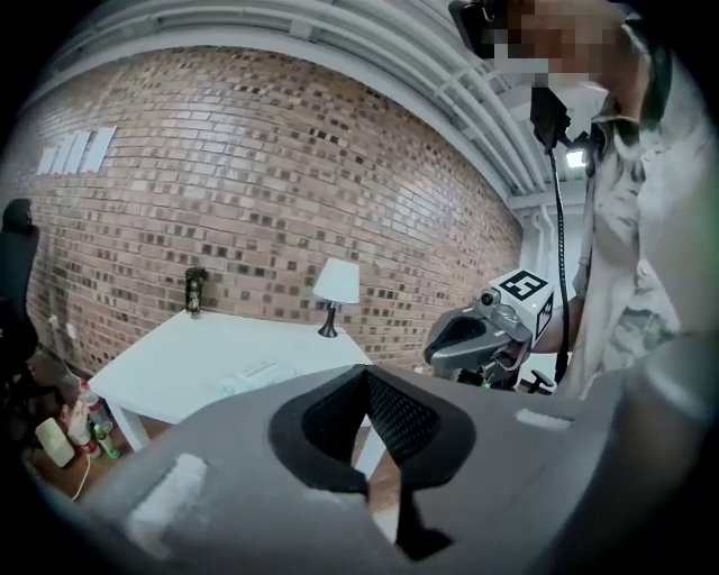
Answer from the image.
* **point (337, 281) distance from lens:** 717 mm
* **deeper object, point (393, 350) vs point (221, 191):** Point (393, 350)
* **point (339, 362) vs point (385, 133) nearer:** Point (339, 362)
